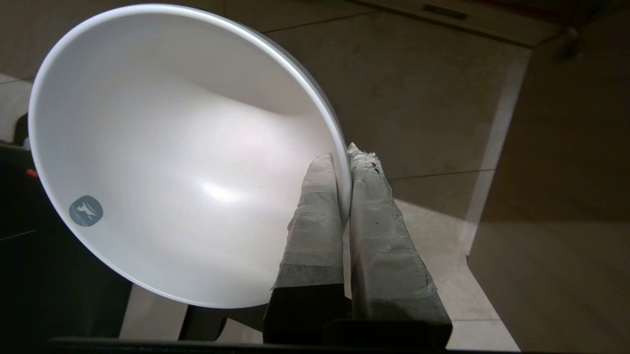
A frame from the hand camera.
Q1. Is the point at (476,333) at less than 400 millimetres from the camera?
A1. no

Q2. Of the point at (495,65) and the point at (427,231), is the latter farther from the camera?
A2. yes

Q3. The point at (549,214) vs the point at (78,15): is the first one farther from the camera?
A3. no

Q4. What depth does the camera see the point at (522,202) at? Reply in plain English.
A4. Close to 504 millimetres.

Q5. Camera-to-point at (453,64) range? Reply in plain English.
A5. Roughly 642 millimetres.

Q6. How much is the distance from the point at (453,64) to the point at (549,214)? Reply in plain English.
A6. 355 millimetres or so.

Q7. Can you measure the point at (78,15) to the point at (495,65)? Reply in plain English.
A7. 917 millimetres

